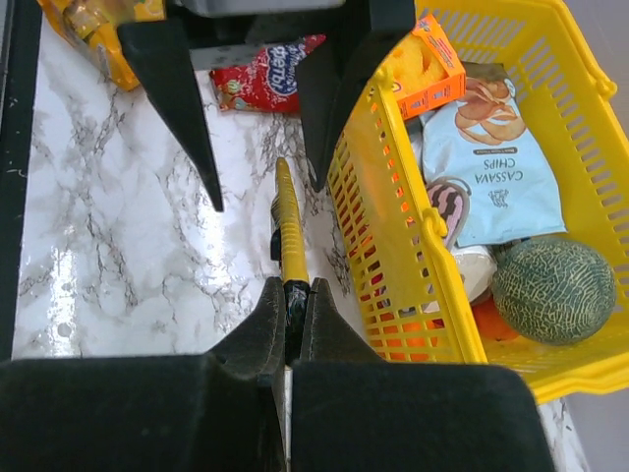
Input: Depth comparison between point [378, 210] and point [551, 48]: which is farther?
Output: point [551, 48]
Input: Depth comparison between point [487, 257] and point [482, 322]: which is farther?
Output: point [482, 322]
